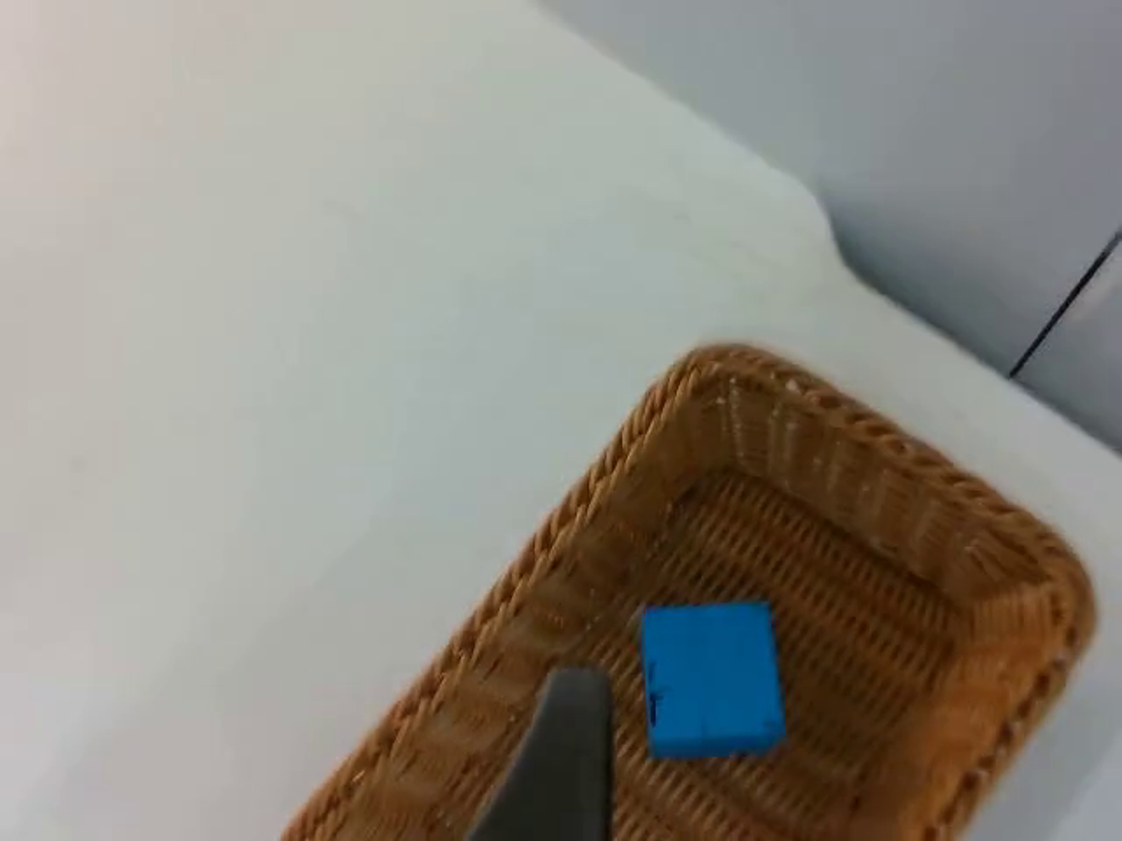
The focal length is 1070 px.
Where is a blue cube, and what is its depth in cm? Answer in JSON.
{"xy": [710, 673], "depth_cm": 39.5}
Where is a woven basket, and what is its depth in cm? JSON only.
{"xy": [933, 608], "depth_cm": 45.4}
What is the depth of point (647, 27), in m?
0.549
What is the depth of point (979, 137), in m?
0.449
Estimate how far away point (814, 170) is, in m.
0.541
